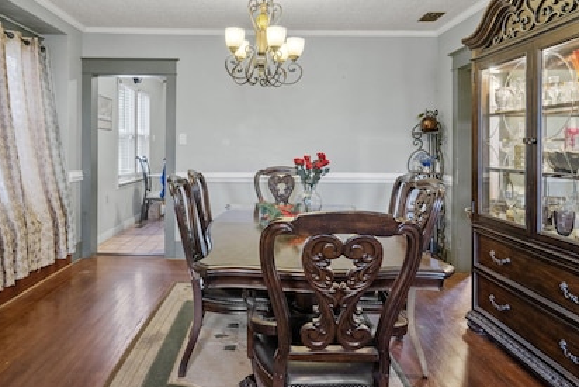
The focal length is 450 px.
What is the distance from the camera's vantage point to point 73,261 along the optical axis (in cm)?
466

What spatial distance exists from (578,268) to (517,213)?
0.58 meters

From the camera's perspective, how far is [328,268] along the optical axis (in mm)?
1493

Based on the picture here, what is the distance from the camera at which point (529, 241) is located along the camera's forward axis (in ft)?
8.15

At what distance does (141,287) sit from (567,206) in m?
3.17

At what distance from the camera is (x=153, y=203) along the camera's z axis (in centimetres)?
745

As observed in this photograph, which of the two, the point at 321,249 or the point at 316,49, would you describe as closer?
the point at 321,249

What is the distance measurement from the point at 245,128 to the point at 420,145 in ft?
6.29

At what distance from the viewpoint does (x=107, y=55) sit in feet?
15.2

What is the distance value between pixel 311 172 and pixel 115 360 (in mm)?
1609

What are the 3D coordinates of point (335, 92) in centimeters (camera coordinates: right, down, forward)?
(49, -111, 482)

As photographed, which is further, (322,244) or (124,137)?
(124,137)

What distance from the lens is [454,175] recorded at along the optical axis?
14.9 ft

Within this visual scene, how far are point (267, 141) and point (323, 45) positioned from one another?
1208 mm

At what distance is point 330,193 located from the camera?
4.93 metres

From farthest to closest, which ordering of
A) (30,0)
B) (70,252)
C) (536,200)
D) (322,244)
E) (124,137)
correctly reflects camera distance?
(124,137)
(70,252)
(30,0)
(536,200)
(322,244)

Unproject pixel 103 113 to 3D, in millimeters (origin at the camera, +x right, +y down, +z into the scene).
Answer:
(-2368, -1020, 5493)

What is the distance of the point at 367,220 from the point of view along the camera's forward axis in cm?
136

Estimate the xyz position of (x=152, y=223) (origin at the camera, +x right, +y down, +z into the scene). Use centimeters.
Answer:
(-219, 46, 709)

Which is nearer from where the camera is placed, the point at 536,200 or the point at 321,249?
the point at 321,249

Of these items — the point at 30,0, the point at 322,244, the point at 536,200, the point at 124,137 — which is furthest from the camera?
the point at 124,137

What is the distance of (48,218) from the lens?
3911 mm

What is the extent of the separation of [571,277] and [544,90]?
959mm
